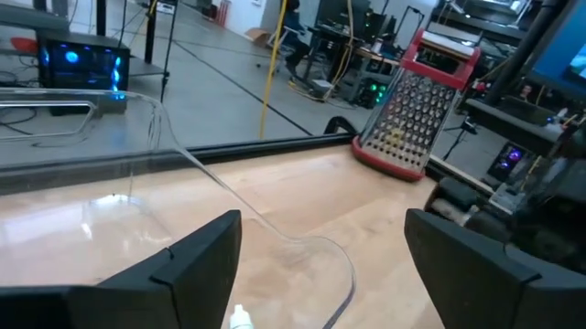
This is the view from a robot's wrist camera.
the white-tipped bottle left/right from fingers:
Left: 0.054 m
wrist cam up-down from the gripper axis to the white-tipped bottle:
Down: 0.133 m
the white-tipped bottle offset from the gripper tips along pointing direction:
0.082 m
